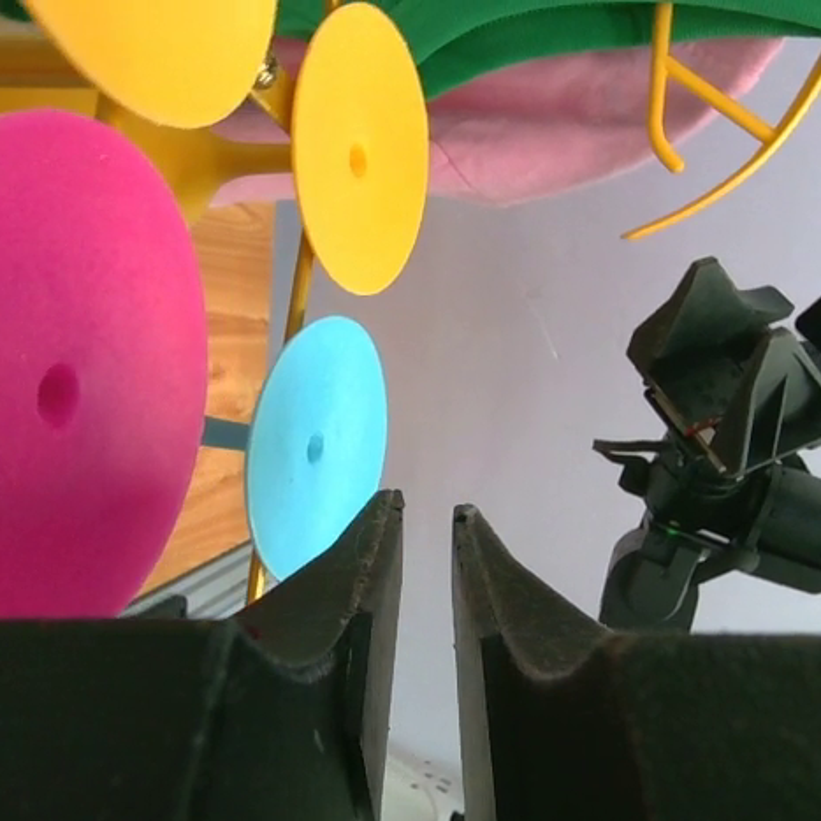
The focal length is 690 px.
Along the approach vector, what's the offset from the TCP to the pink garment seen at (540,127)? About 23.9 cm, forward only.
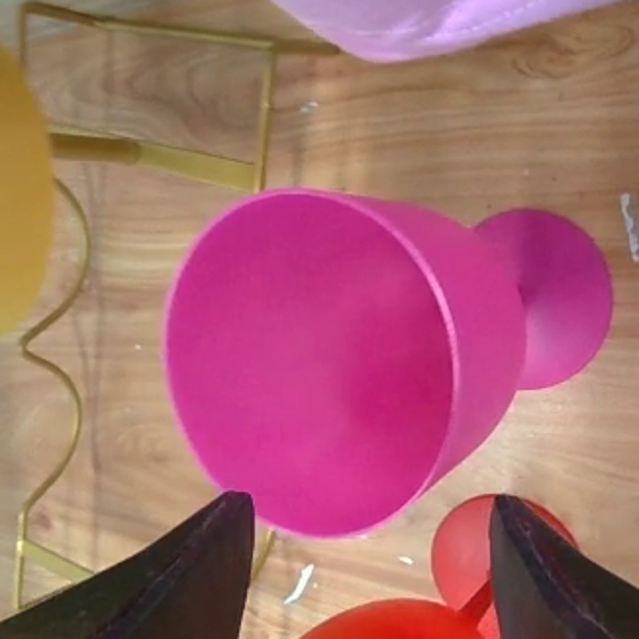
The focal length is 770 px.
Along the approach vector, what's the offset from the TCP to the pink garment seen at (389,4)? About 6.3 cm, forward only.
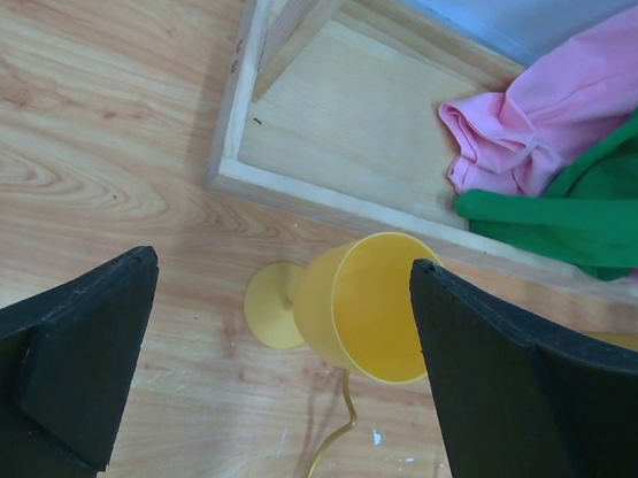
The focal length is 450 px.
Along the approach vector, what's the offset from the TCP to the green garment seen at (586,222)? About 16.3 cm, forward only.
